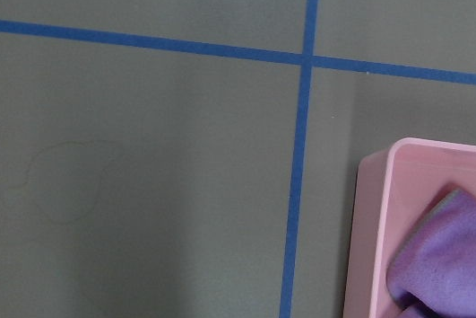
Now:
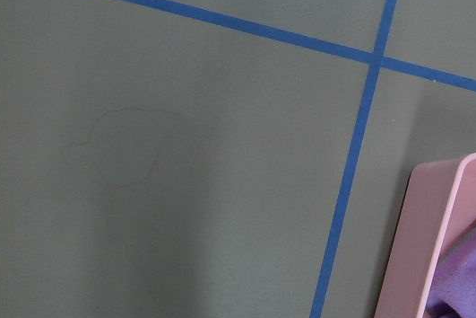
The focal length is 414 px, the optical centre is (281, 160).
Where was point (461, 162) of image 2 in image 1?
[389, 150]
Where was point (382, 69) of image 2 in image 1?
[314, 68]
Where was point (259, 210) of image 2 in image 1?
[211, 227]
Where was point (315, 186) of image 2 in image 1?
[265, 194]
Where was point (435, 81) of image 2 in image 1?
[368, 73]
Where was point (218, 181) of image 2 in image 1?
[165, 203]
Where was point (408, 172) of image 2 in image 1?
[355, 166]
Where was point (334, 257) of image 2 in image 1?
[294, 262]
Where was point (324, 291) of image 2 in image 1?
[289, 298]
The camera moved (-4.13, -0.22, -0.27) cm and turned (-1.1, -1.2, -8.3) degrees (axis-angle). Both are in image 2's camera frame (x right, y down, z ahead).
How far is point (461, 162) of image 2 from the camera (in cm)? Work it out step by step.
Same point in image 1: (389, 150)
Lens distortion: small
Corrected for the turn = (389, 150) rotated by (1.1, 1.2, 8.3) degrees = (399, 158)
Parallax in x = 399 − 461 = -62 px
Pixels from centre = 399 − 281 = 118 px
Depth = (focal length × move right − pixels from centre × move ahead) / parallax = (414 × (-4.13) − 118 × (-0.27)) / (-62) = (-1709.82 − (-31.86)) / (-62) = -1677.96 / (-62) = 27.1 cm
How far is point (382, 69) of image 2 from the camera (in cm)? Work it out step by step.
Same point in image 1: (314, 68)
Lens distortion: small
Corrected for the turn = (314, 68) rotated by (1.1, 1.2, 8.3) degrees = (336, 66)
Parallax in x = 336 − 382 = -46 px
Pixels from centre = 336 − 281 = 55 px
Depth = (focal length × move right − pixels from centre × move ahead) / parallax = (414 × (-4.13) − 55 × (-0.27)) / (-46) = (-1709.82 − (-14.85)) / (-46) = -1694.97 / (-46) = 36.8 cm
